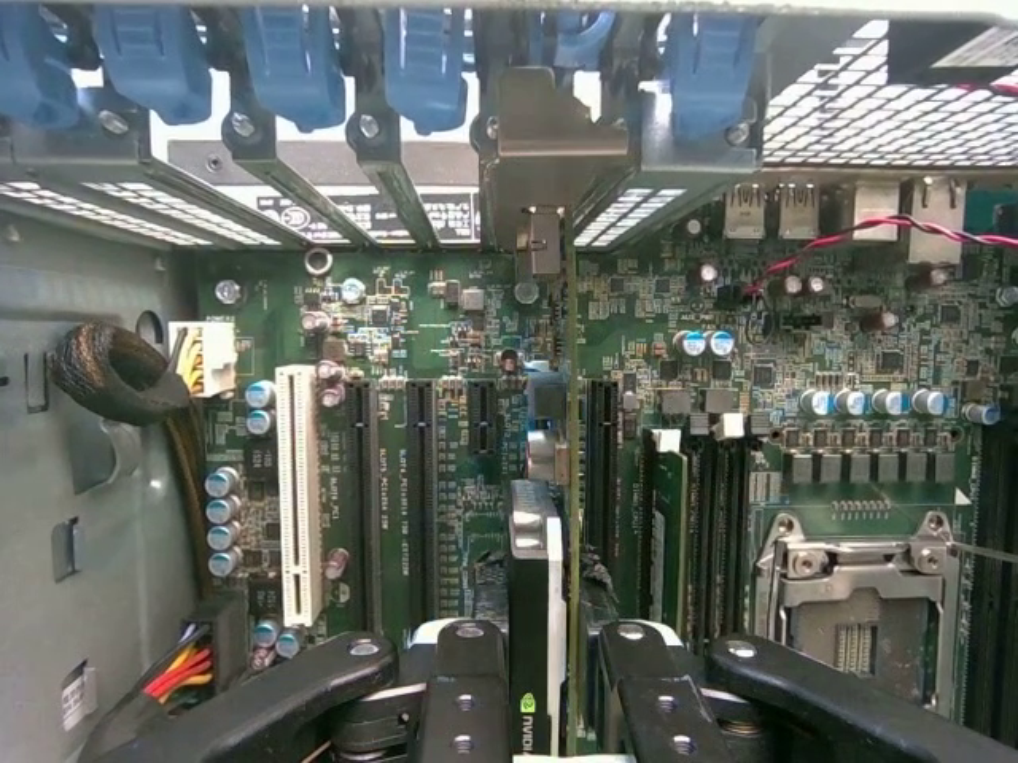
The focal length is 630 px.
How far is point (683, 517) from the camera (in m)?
0.19
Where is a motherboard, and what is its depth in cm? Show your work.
Pixel: (783, 429)
Edge pixels: (237, 395), (978, 480)
Size in pixels = √((978 - 237)² + (480 - 395)²) = 746 px
Actual size ≈ 26.5 cm
Distance = focal length × actual size / size in pixels = 630 × 26.5 / 746 = 22.4 cm
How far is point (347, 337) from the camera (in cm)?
21.3
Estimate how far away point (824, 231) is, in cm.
20.4
